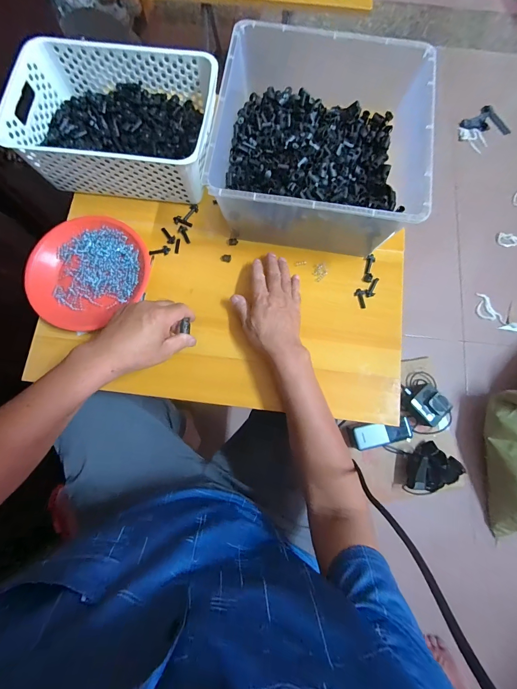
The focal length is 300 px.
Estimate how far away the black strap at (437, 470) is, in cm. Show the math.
Opposite edges: (404, 469), (465, 469)
True size: about 13.7 cm
Size in the image = 465 - 404 = 61 px
Depth = focal length * true size / size in the image = 300 * 13.7 / 61 = 67.4 cm
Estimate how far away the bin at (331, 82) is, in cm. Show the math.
Opposite edges: (320, 29), (322, 251)
True size: about 35.9 cm
Size in the image = sqrt((322 - 320)^2 + (251 - 29)^2) = 222 px
Depth = focal length * true size / size in the image = 300 * 35.9 / 222 = 48.5 cm
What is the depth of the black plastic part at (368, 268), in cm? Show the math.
Opposite edges: (372, 254), (367, 282)
True size: about 5.1 cm
Size in the image = sqrt((372 - 367)^2 + (282 - 254)^2) = 28 px
Depth = focal length * true size / size in the image = 300 * 5.1 / 28 = 54.6 cm
